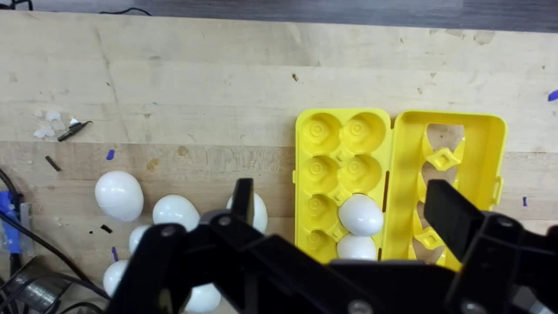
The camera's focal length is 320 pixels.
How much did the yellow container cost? Can't tell from the photo.
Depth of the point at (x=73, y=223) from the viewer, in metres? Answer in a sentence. The range from the camera to the point at (x=73, y=223) is 0.395 metres.
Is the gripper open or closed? It's open.
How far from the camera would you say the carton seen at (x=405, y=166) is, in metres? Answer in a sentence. The camera is separated from the carton seen at (x=405, y=166) by 0.387 metres.
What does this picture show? A black gripper is over a wooden work surface with several white eggs on it and an open yellow egg carton that holds two more white eggs.
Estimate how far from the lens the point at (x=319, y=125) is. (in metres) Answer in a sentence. Along the camera's viewing axis, the point at (x=319, y=125) is 0.368 metres out.
